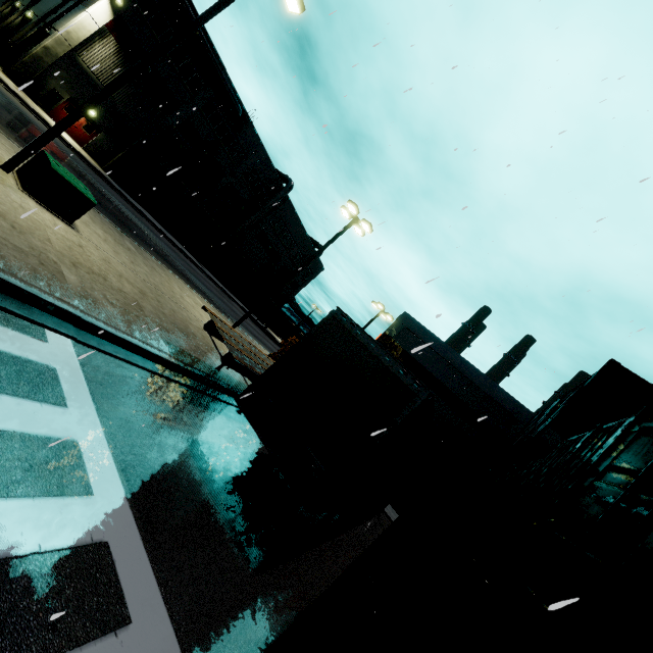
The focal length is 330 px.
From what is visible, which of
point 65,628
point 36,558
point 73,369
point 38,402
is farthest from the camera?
point 73,369

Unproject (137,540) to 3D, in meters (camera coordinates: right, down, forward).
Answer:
(-2.23, 2.52, 3.86)

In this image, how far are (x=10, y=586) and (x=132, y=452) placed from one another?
2.42m

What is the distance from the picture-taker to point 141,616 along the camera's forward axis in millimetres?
3238

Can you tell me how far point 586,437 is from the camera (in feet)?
16.0

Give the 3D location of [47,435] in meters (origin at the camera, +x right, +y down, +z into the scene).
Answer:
(-3.35, 1.31, 3.92)

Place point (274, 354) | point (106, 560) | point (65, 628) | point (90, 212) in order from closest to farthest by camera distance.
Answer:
point (65, 628) < point (106, 560) < point (90, 212) < point (274, 354)

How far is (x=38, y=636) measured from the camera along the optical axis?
8.20 ft

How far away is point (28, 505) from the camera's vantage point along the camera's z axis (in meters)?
3.15

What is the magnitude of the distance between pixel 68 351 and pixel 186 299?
35.8 ft

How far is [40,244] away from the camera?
278 inches

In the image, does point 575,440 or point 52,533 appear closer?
point 52,533

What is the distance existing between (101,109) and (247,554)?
3600 centimetres

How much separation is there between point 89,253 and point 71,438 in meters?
7.11

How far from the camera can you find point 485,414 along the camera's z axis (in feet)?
74.1

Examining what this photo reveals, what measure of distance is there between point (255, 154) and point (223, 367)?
34156 millimetres

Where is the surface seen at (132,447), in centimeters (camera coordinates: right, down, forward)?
(-300, 187, 504)

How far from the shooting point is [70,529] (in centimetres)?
331

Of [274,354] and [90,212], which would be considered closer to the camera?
[90,212]

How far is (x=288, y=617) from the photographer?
16.6ft

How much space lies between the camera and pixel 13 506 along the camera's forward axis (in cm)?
304

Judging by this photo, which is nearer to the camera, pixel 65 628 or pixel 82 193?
pixel 65 628

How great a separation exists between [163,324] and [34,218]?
391 cm
